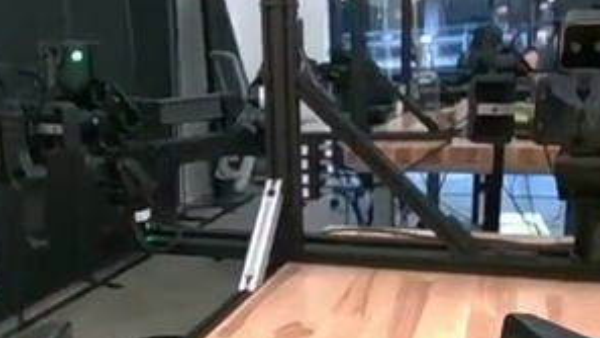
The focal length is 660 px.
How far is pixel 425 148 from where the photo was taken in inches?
71.57

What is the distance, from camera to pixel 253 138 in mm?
1046

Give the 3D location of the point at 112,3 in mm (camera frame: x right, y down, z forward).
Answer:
(-996, -868, 3493)

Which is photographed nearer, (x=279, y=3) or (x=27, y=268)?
(x=279, y=3)

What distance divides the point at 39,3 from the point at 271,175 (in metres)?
2.551

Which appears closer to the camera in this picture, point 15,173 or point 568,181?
point 568,181

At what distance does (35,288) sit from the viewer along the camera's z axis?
2.907 m

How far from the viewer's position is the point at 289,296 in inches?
28.08

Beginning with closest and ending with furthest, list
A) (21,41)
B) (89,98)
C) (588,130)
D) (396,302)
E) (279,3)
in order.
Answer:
(588,130) < (396,302) < (279,3) < (89,98) < (21,41)

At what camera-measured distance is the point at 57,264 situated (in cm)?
306.7

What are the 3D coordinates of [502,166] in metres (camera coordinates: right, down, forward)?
(0.475, -0.001, 1.617)

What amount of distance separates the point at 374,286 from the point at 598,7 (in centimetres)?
35.0

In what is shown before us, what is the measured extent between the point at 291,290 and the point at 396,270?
13.9cm

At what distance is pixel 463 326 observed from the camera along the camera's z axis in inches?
24.48

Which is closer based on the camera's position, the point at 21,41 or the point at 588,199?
the point at 588,199

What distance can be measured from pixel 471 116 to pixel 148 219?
0.491m

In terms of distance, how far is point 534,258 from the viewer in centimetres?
76.2

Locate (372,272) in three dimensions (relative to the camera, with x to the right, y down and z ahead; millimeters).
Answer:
(86, 125, 797)

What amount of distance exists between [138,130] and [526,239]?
1.782ft

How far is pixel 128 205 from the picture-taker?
2.977 feet

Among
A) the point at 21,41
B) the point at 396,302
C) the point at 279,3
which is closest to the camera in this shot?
the point at 396,302

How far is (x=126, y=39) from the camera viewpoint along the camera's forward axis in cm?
360.4

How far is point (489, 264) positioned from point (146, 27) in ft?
10.533
